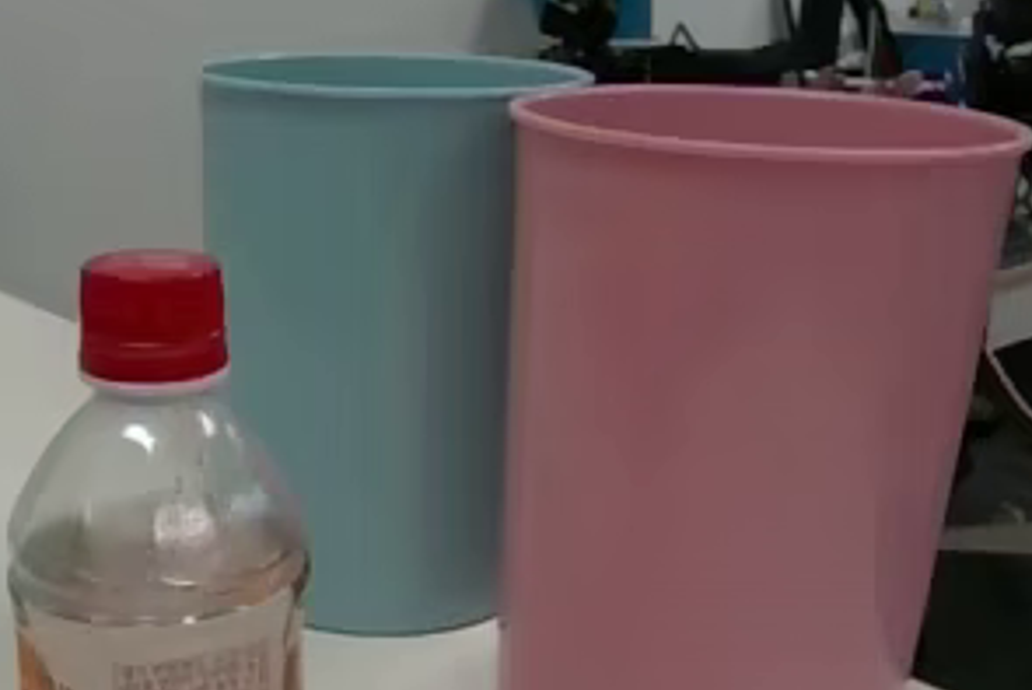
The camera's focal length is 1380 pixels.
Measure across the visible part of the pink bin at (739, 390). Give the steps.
True size ≈ 14.3 cm
Edge pixels: (509, 445), (953, 458)
Size in pixels = √((953 − 509)² + (458 − 445)²) = 444 px
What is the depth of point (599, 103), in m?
0.505
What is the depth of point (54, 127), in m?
1.696
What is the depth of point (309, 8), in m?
1.881
